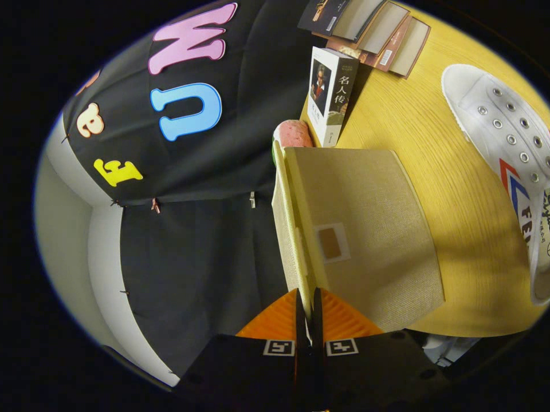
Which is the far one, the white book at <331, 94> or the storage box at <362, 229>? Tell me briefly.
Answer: That's the white book.
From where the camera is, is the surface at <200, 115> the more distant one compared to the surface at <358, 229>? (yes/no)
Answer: yes
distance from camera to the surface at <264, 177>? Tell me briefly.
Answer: Close to 120.1 cm.
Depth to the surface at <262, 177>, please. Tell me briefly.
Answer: Estimated at 120.4 cm.
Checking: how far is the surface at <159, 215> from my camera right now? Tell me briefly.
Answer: About 114.2 cm.
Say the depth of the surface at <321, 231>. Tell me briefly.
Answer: Approximately 16.5 cm.
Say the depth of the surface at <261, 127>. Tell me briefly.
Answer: It's about 84.6 cm away.
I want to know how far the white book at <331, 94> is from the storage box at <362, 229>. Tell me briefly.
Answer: The distance is about 29.3 cm.
